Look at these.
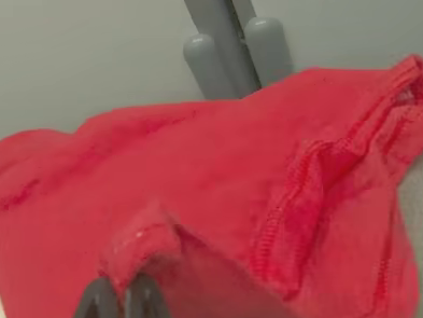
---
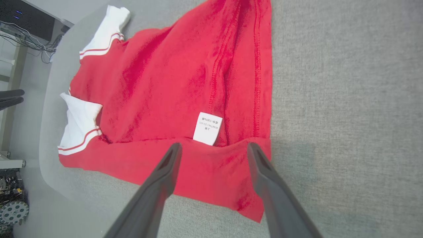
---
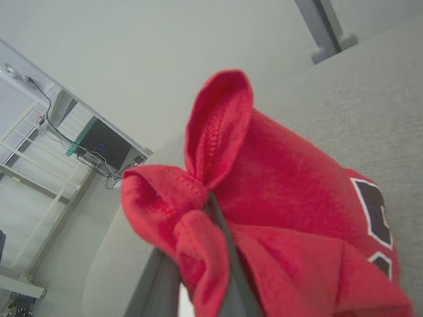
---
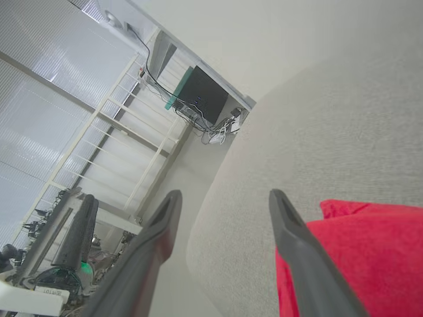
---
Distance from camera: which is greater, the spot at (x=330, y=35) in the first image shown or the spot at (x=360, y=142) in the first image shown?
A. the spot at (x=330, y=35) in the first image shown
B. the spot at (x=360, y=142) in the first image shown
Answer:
A
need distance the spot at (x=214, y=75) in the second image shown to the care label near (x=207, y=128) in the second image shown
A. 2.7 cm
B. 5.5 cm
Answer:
B
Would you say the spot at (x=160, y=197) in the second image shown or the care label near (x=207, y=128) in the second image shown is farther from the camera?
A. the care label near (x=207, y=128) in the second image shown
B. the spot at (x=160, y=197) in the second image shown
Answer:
A
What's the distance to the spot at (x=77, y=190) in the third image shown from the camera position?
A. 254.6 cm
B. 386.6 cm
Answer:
A
